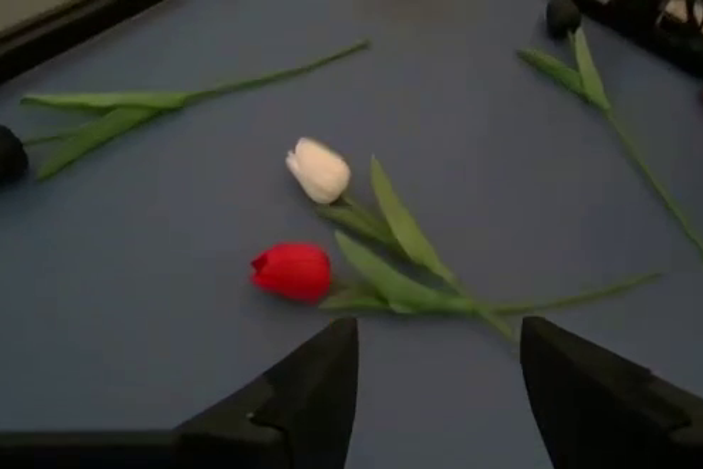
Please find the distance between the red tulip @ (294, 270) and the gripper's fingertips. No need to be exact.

Roughly 17 cm

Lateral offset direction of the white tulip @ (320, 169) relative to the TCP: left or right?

Left

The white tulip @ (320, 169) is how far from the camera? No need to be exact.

Roughly 31 cm

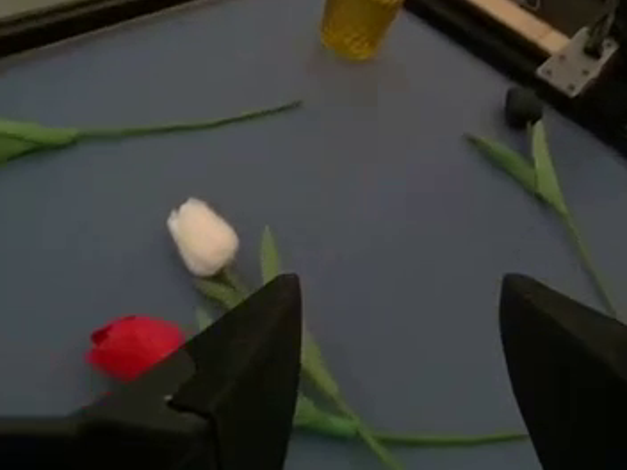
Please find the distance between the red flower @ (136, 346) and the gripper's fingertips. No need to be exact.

Roughly 21 cm

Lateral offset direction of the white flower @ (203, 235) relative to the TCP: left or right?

Left

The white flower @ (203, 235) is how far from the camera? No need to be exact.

Roughly 34 cm

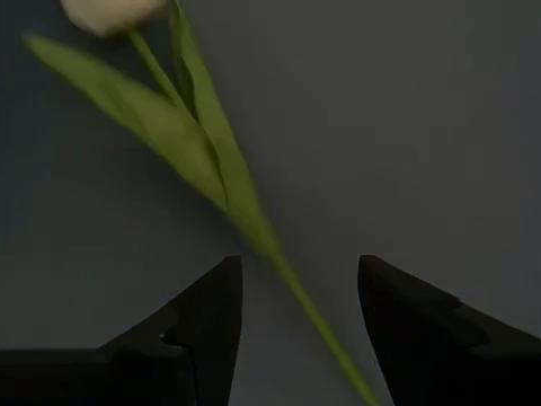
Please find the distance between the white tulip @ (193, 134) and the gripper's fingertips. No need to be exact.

Roughly 6 cm

